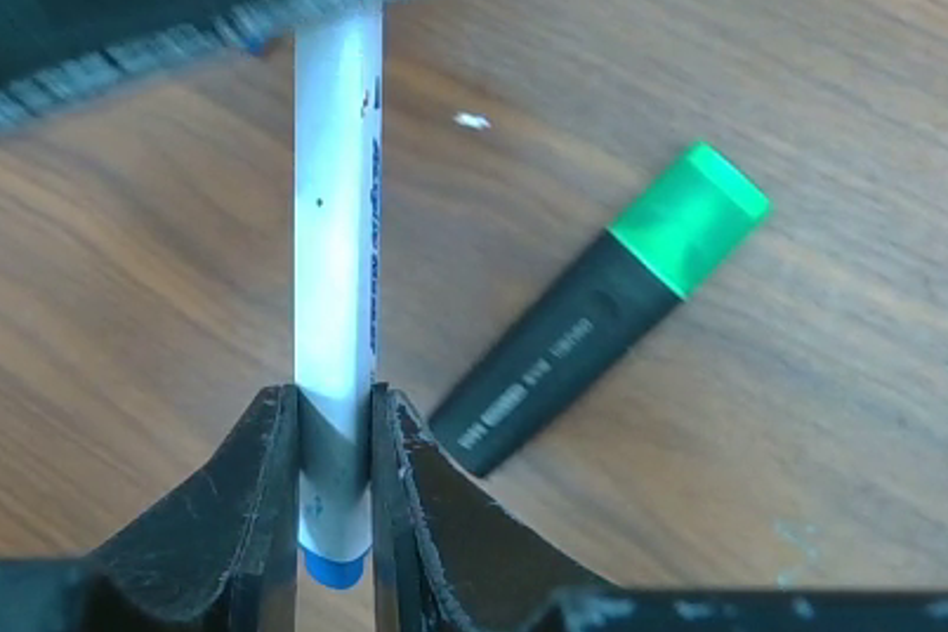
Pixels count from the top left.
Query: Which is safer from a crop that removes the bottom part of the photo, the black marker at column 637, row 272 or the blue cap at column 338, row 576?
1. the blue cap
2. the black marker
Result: 2. the black marker
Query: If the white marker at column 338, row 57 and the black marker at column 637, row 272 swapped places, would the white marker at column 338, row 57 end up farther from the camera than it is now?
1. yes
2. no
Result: 1. yes
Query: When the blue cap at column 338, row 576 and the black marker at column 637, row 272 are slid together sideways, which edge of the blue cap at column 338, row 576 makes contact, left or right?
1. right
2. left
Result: 1. right
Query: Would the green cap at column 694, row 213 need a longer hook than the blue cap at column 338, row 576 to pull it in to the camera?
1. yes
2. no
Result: 1. yes
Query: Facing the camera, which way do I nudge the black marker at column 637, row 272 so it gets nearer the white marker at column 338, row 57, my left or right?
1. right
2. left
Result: 1. right
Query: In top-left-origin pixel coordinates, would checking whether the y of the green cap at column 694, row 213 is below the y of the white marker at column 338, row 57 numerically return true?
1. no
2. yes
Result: 1. no
